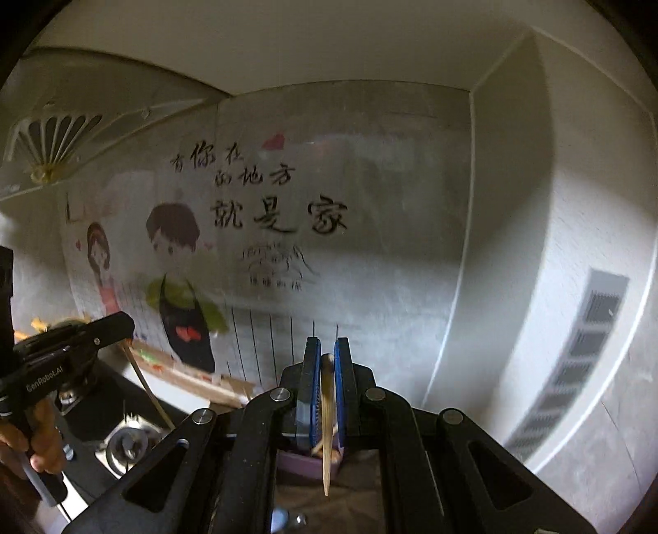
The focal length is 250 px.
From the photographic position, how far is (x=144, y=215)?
43.8 cm

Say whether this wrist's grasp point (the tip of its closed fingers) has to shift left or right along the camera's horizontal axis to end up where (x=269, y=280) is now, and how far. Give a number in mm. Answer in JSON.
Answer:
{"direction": "left", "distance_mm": 99}

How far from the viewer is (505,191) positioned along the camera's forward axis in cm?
20.0

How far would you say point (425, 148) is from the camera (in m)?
0.294

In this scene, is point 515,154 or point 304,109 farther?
point 304,109

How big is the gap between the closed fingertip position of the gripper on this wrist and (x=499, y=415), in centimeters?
18.2

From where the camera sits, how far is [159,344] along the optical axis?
0.577 m

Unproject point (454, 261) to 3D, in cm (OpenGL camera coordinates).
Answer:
(18.8, 2.6, -33.9)

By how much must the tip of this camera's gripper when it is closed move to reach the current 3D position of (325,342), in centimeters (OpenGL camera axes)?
(-0.4, -7.6, -30.8)

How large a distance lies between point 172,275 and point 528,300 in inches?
23.22

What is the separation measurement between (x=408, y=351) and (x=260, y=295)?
10.84 inches

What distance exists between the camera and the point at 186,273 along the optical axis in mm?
459

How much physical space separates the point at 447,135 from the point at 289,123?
22.8cm

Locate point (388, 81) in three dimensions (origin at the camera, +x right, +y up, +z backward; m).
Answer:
(0.086, 0.278, -0.268)

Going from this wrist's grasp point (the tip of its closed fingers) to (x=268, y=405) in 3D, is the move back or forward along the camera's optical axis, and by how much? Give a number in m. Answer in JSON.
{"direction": "back", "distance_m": 0.062}

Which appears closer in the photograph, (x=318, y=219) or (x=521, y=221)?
(x=521, y=221)

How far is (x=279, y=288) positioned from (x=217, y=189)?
0.664 ft

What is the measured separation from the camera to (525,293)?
0.527ft

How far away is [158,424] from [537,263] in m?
0.779

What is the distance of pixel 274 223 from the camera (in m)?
0.381

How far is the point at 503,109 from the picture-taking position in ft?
0.563

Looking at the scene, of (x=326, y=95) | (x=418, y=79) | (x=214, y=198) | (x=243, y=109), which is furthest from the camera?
(x=214, y=198)

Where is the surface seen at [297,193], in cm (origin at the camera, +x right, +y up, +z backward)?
(-4.3, 12.6, -35.6)

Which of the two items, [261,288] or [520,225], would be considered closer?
[520,225]

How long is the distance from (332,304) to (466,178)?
28.4 centimetres

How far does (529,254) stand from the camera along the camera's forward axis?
0.159 metres

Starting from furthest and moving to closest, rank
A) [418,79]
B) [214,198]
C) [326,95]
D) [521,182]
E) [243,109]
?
[214,198]
[243,109]
[326,95]
[418,79]
[521,182]
